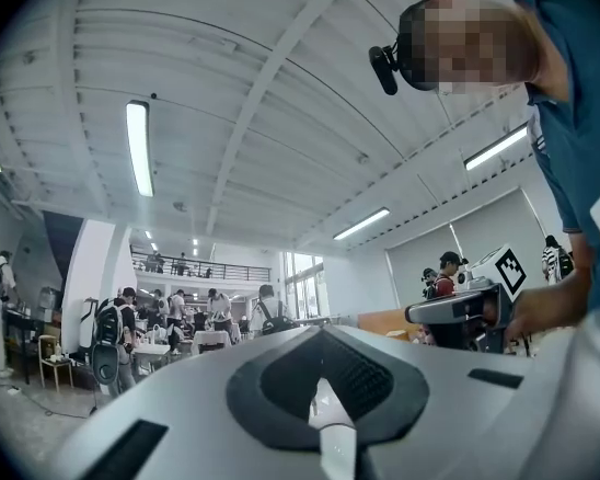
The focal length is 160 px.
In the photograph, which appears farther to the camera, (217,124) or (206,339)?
(206,339)

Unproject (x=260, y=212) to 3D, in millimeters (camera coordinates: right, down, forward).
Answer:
(-662, -460, 2699)

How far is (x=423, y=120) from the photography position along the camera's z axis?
122.5cm

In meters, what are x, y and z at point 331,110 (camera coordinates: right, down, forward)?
(0.258, -1.173, 1.250)

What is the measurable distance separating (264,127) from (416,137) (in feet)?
5.433

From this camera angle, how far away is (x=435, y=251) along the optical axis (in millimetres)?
2908

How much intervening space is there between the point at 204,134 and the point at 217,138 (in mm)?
137

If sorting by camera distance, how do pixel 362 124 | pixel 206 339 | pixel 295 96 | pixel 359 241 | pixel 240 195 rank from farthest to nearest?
pixel 359 241, pixel 206 339, pixel 240 195, pixel 362 124, pixel 295 96

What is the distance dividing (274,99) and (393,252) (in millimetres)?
3906

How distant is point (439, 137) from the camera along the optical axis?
1370mm

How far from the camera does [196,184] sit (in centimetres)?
196.5

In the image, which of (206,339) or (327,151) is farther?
(206,339)

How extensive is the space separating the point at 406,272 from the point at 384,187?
2288 millimetres

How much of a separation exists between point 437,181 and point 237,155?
2.908 m

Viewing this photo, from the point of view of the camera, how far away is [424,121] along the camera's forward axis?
1232 mm

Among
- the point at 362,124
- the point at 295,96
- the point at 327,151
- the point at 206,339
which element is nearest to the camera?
the point at 295,96

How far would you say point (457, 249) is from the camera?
2.532 meters

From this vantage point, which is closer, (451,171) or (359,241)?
(451,171)

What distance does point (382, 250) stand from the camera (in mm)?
3836

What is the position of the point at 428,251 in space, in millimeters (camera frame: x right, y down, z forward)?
(2824, 254, 3029)

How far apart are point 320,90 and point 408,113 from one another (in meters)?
0.912

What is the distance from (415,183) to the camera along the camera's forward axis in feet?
7.029

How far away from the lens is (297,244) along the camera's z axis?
145.40 inches
